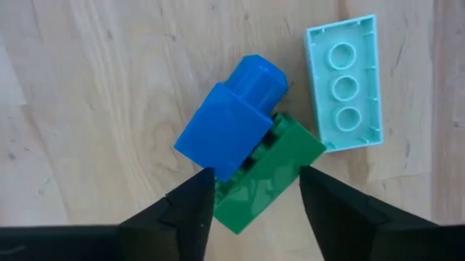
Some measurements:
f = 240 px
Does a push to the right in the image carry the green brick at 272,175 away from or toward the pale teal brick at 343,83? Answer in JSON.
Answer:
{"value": "toward"}
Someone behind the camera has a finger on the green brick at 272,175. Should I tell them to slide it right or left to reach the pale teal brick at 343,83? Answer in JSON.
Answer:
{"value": "right"}
